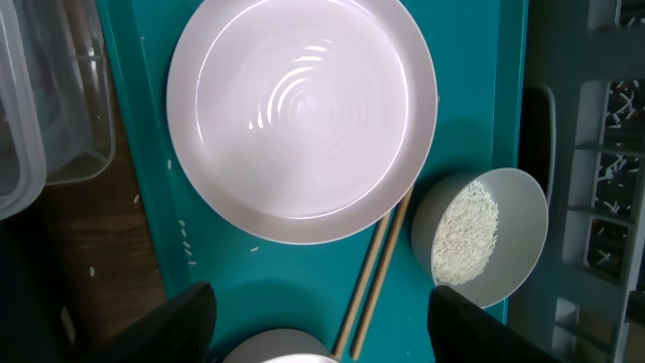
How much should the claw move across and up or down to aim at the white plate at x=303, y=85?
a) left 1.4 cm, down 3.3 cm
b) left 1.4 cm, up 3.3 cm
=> b) left 1.4 cm, up 3.3 cm
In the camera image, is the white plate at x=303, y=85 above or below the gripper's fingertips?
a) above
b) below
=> a) above
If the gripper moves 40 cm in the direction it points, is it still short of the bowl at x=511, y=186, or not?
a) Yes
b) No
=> b) No
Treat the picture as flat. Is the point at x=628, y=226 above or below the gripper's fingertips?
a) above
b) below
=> a) above
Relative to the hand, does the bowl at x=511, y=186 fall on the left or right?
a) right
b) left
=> a) right
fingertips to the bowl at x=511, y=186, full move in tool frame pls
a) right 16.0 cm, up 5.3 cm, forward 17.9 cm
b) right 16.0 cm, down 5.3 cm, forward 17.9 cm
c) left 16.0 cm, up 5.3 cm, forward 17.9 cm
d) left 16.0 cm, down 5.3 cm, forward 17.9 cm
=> b) right 16.0 cm, down 5.3 cm, forward 17.9 cm
